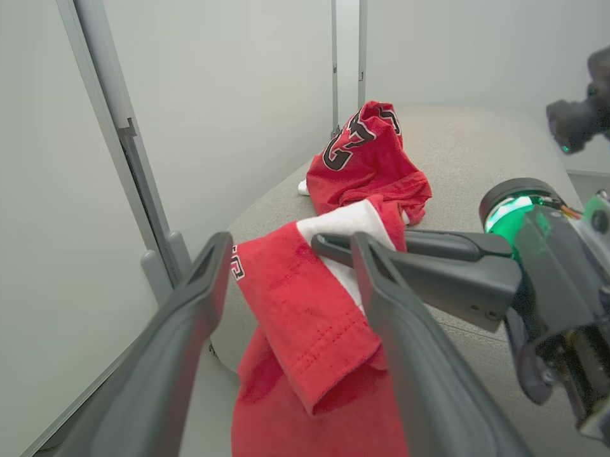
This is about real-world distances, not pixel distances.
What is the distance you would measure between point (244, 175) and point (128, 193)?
383 millimetres

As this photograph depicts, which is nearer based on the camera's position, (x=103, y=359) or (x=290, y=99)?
(x=103, y=359)

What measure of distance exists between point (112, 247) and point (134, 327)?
18.6 centimetres

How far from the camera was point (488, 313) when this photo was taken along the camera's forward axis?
0.150 metres

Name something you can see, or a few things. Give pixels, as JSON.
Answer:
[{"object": "red cloth", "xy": [302, 317]}]

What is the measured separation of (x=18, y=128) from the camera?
1.335 feet

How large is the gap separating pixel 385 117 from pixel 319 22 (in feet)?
3.432

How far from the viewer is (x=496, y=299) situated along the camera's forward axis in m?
0.145

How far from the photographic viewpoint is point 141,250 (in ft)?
2.079

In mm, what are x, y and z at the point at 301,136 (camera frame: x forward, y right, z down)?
(1225, -15, -366)

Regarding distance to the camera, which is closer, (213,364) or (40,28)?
(40,28)

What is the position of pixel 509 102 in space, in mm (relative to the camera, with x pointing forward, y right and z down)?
(1048, 702, -434)

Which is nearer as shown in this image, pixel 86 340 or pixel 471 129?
pixel 86 340

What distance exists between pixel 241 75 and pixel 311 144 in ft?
1.797

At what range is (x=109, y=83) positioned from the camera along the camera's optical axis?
0.516 meters

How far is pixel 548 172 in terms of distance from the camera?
1.846 feet

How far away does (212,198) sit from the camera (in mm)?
811

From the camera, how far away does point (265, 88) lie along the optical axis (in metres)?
0.943
